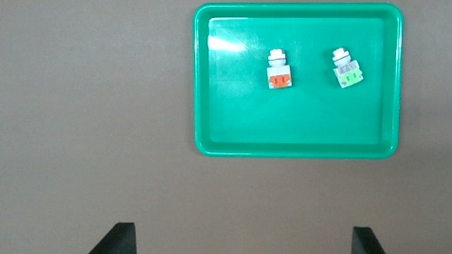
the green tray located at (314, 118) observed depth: 0.629 m.
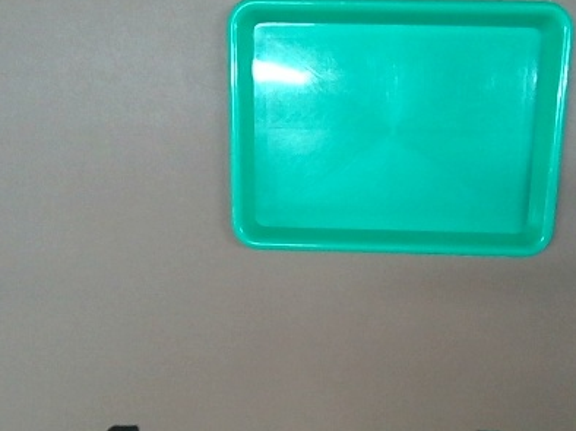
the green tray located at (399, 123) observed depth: 0.594 m.
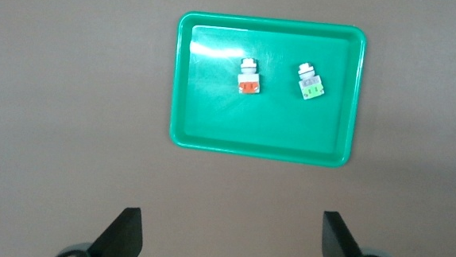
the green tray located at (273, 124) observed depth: 0.587 m.
